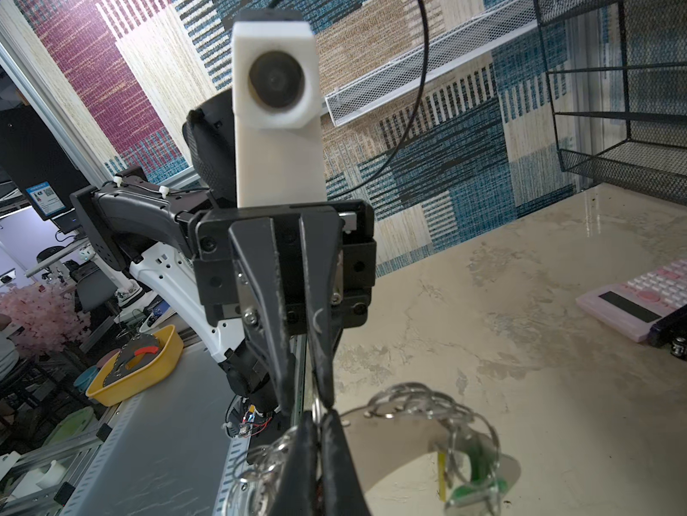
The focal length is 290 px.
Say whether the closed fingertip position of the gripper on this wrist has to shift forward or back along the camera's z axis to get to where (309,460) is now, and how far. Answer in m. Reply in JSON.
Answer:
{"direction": "back", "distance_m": 0.025}

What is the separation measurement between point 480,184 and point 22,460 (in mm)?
1309

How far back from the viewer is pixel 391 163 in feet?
2.22

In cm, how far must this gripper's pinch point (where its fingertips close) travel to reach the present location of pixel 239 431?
51.3

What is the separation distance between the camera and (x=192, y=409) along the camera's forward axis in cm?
60.4

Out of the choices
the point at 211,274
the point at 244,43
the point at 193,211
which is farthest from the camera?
the point at 193,211

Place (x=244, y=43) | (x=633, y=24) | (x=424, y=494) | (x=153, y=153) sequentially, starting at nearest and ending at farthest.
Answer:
(x=244, y=43) < (x=424, y=494) < (x=633, y=24) < (x=153, y=153)

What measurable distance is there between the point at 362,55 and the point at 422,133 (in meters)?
0.20

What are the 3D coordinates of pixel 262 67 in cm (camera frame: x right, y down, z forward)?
(-3.2, -7.0, 11.1)

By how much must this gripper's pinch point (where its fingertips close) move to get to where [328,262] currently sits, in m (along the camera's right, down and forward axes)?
(0.003, -0.048, 0.030)

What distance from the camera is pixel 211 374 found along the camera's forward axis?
26.61 inches

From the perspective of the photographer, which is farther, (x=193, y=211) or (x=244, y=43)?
(x=193, y=211)

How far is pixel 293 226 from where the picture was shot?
0.498ft

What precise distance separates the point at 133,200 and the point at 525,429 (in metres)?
0.52

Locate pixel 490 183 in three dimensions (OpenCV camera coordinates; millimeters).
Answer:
(344, -164, 717)

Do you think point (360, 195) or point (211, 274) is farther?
point (360, 195)

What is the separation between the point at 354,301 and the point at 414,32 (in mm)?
606

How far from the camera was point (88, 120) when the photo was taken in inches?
23.00

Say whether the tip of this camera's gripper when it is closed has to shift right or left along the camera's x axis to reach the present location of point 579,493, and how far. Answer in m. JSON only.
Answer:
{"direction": "right", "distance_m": 0.233}

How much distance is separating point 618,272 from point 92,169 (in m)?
1.01

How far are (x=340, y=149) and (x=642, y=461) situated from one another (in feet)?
2.01

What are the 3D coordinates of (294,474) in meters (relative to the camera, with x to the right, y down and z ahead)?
(-0.011, 0.046, 0.066)

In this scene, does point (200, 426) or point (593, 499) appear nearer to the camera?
point (593, 499)

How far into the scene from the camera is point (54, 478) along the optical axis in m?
0.59

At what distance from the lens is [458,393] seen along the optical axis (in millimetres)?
420

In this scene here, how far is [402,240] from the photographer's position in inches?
30.07

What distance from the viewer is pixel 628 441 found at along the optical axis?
12.45 inches
